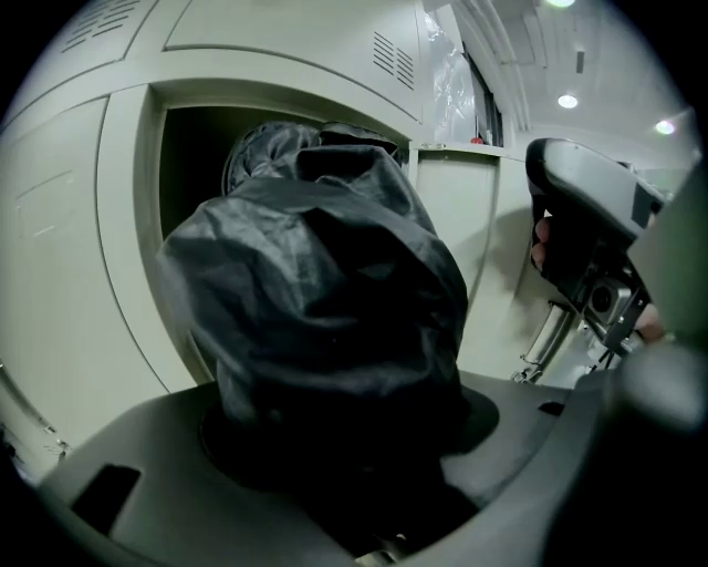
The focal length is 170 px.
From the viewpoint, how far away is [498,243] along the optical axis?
0.487ft

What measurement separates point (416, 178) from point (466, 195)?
6.0cm

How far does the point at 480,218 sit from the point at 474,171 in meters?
0.05

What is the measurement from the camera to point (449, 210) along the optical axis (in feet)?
0.56

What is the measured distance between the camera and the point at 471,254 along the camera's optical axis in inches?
6.66

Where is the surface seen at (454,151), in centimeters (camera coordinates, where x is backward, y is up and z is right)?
(-13.9, 14.6, 11.1)

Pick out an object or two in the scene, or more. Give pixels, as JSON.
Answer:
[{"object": "umbrella", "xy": [322, 289]}]

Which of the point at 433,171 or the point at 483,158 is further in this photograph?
the point at 433,171

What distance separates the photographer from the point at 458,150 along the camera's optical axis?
0.13 metres

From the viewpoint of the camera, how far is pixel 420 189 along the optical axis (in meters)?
0.18

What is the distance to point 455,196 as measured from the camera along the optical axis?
163mm

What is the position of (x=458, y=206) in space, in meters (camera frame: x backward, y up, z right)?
(-0.164, 0.089, 0.121)

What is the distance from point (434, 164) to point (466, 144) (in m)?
0.04

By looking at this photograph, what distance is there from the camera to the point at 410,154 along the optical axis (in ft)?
0.52

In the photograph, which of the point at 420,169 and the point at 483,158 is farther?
the point at 420,169

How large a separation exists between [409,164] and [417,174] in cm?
2.2

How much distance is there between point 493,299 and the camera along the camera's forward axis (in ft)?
0.54
